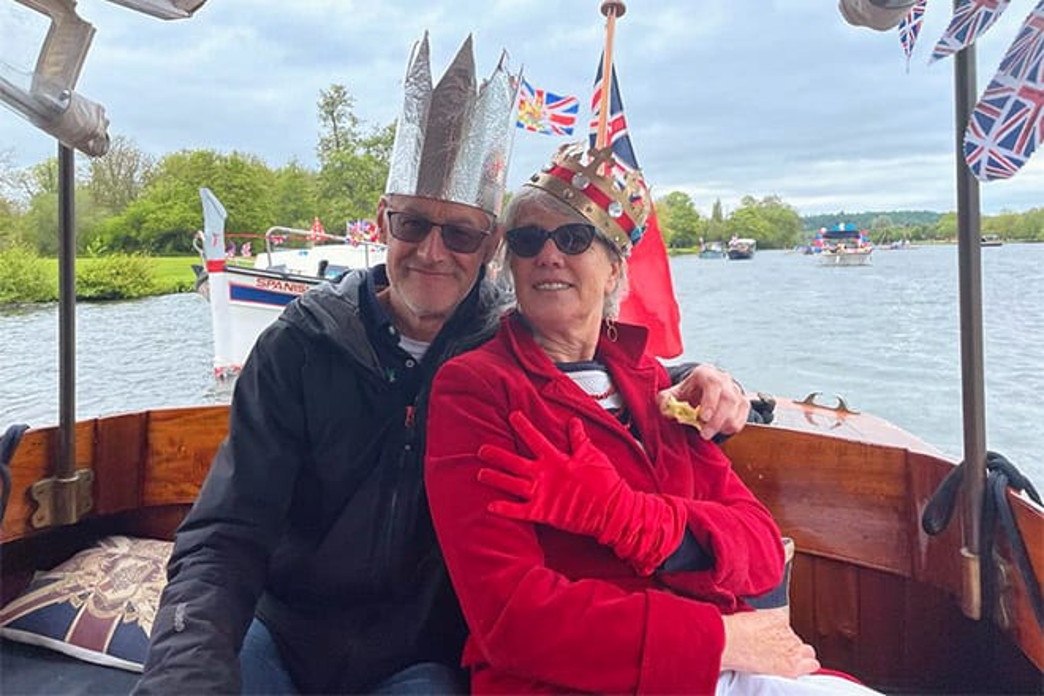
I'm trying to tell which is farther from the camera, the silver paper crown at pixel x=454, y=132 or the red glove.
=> The silver paper crown is more distant.
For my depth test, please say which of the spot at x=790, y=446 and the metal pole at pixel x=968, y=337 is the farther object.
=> It's the spot at x=790, y=446.
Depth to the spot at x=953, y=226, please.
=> It's 44.3 inches away.
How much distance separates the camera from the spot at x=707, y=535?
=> I'd estimate 39.2 inches.
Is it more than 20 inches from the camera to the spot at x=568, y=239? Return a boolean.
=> True
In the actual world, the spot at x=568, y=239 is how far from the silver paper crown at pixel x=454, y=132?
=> Looks like 11.1 inches.
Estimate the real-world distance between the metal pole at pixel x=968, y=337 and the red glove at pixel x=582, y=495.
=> Roughly 24.1 inches.
